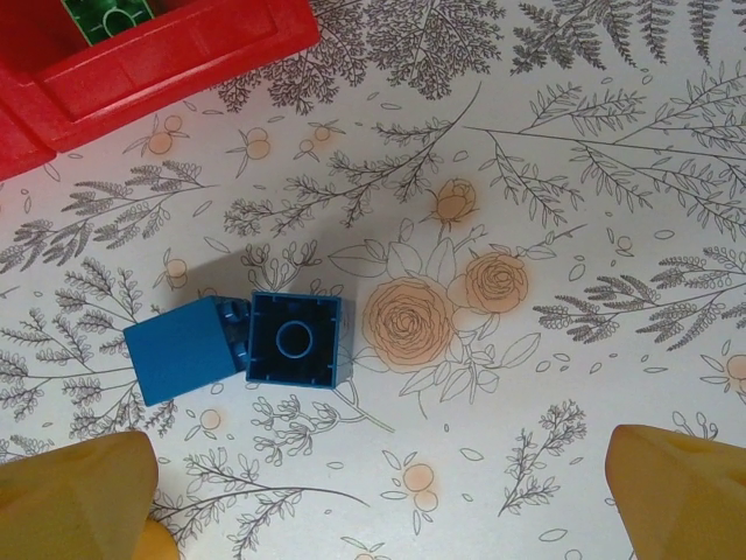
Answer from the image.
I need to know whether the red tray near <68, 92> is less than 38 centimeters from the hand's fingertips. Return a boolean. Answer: True
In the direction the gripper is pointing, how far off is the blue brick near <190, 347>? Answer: 76 millimeters.
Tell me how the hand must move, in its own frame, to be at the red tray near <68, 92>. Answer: Left by 119 millimeters, up by 64 millimeters, forward by 119 millimeters.
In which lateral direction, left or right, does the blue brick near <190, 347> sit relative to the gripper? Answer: Left.
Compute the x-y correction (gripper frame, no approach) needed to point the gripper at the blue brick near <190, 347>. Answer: Left by 71 millimeters, down by 24 millimeters.
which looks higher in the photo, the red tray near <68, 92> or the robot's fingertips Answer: The red tray near <68, 92>.
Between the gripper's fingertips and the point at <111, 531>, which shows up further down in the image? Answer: The point at <111, 531>.
